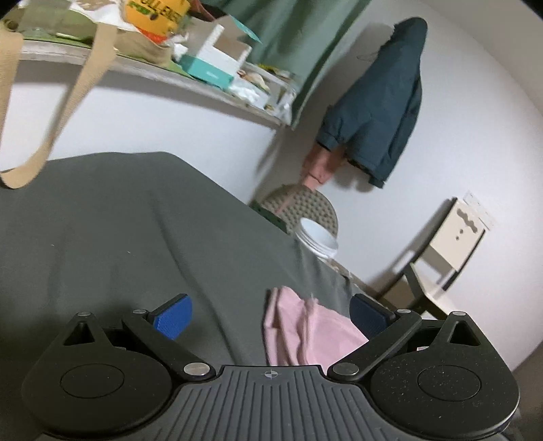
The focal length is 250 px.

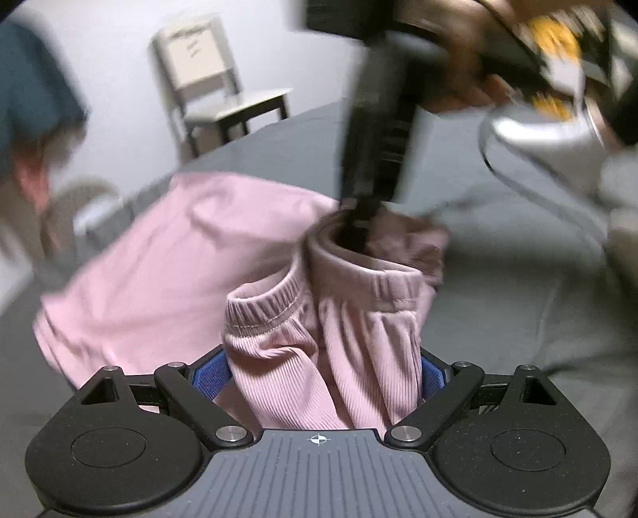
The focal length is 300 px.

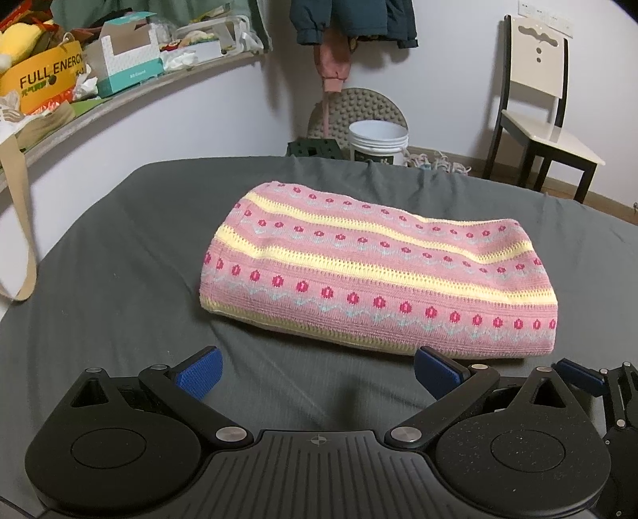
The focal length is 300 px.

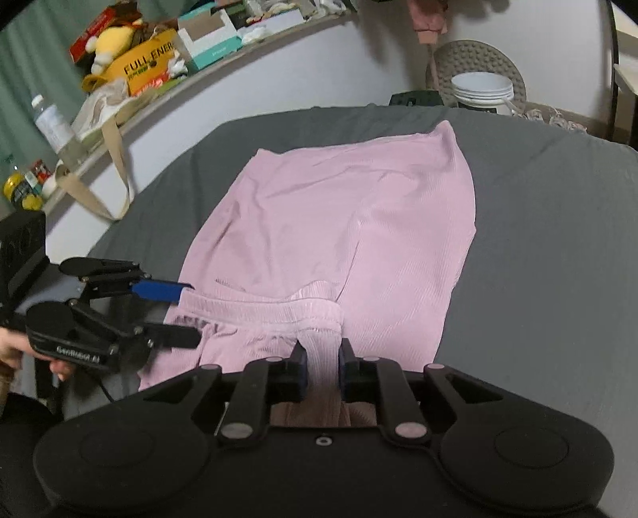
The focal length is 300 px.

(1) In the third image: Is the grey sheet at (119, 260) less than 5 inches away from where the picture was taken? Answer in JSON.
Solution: {"answer": false}
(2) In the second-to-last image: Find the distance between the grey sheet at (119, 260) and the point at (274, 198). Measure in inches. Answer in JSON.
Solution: {"answer_in": 8.0}
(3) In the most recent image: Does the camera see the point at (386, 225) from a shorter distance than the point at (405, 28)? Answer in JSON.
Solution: {"answer": true}
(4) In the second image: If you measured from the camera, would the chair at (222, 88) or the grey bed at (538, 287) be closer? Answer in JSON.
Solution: {"answer": "grey bed"}
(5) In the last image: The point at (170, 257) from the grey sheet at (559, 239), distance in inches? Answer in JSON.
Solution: {"answer_in": 15.7}
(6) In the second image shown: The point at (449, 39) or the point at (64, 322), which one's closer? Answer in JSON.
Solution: {"answer": "point at (449, 39)"}
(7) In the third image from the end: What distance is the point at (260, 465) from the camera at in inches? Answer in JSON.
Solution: {"answer_in": 2.0}
